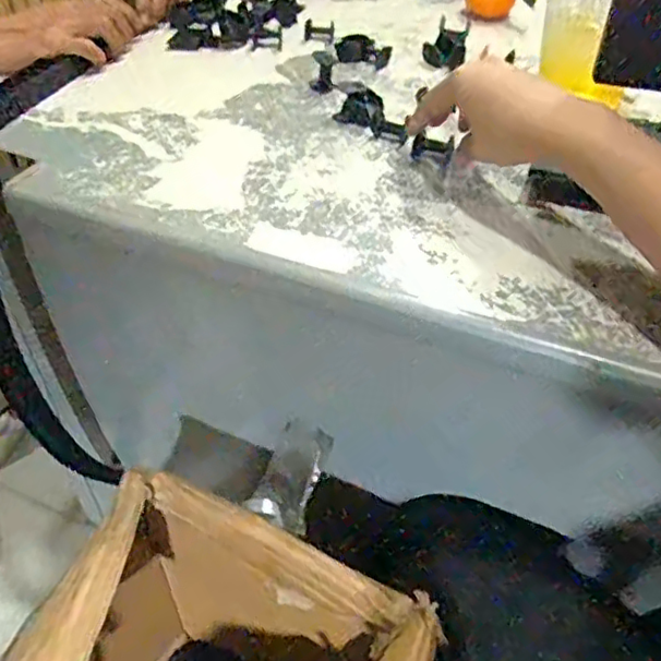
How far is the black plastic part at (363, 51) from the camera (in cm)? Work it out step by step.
Endpoints: (334, 45), (391, 55)
Real size ≈ 5.9 cm
Apparent size = √((391 − 334)² + (55 − 45)²) = 58 px
Focal length ≈ 680 px
Depth = focal length × real size ÷ apparent size = 680 × 5.9 ÷ 58 = 69.2 cm
